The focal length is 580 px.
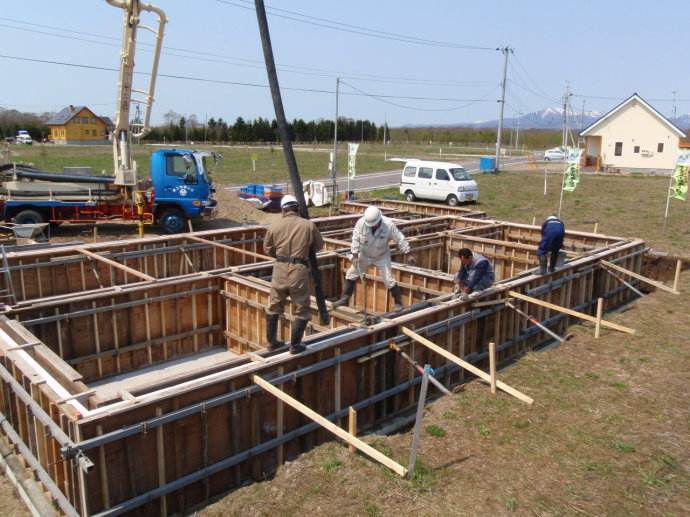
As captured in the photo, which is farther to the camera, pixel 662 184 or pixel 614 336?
pixel 662 184

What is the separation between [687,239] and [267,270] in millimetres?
14808

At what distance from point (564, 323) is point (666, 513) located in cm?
574

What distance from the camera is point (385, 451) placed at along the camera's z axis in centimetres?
585

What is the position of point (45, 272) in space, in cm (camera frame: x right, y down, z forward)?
(-524, 24, 1013)

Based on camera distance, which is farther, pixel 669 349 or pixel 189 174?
pixel 189 174

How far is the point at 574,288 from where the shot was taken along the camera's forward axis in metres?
11.1

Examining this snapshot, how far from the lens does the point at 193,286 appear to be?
947 centimetres

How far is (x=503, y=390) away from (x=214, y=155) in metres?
14.0

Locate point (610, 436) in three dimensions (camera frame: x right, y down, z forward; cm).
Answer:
(292, 196, 638)

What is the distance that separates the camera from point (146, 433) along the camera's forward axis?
519 centimetres

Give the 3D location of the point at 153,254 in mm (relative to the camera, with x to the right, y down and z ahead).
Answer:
(-3809, -80, 11531)

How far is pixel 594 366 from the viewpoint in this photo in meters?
8.43

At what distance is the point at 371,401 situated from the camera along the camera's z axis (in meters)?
7.12

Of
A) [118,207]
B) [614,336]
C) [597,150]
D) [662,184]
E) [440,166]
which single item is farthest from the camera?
[597,150]

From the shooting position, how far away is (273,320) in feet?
21.5

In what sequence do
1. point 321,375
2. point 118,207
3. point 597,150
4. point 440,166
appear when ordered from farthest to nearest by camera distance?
point 597,150 > point 440,166 > point 118,207 > point 321,375

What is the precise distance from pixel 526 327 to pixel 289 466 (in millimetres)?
5347

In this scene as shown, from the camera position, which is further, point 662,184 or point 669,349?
point 662,184

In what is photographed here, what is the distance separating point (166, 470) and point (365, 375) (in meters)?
2.60

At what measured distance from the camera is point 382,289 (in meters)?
10.6

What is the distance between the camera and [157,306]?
29.9 ft

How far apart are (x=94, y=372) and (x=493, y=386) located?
18.8ft
